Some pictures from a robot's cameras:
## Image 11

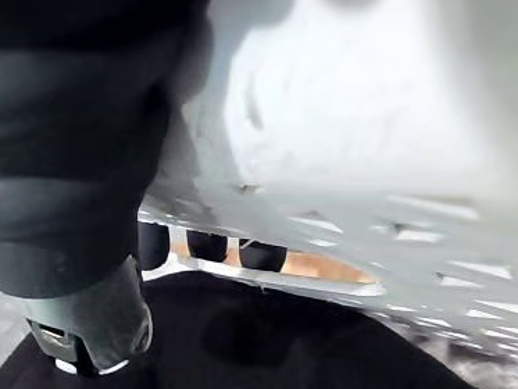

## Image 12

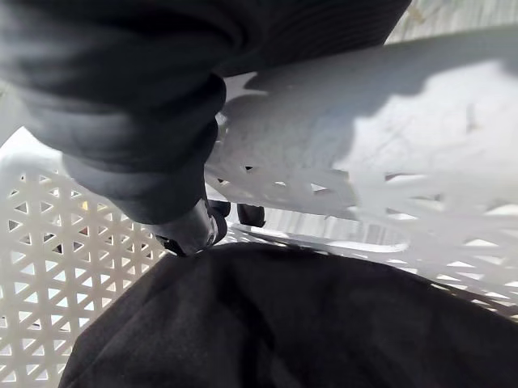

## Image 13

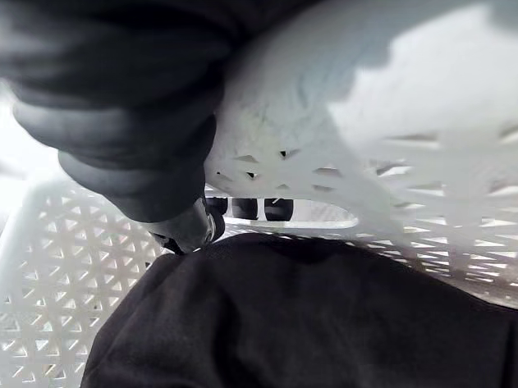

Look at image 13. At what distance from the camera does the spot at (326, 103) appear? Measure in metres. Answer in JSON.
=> {"answer_m": 0.053}
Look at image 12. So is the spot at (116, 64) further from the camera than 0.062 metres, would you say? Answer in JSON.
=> {"answer": false}
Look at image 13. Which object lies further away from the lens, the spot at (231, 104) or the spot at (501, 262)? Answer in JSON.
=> {"answer": "spot at (501, 262)"}
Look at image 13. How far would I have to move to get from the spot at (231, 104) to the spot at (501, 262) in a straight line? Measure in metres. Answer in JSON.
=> {"answer_m": 0.124}
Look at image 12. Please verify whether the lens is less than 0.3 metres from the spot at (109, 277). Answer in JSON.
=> {"answer": true}
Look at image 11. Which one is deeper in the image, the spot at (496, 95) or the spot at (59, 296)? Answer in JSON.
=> {"answer": "spot at (59, 296)"}
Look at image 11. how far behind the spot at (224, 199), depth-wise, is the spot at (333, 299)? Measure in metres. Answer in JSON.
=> {"answer_m": 0.043}
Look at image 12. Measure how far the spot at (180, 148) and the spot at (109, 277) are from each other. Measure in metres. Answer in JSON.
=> {"answer_m": 0.161}
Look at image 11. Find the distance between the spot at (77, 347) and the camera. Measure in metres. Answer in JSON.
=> {"answer_m": 0.076}
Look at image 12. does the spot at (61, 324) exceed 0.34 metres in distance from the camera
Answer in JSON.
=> {"answer": false}
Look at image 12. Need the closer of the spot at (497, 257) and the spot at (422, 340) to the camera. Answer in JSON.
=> {"answer": "spot at (497, 257)"}
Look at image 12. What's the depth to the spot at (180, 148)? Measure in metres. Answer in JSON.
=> {"answer_m": 0.062}
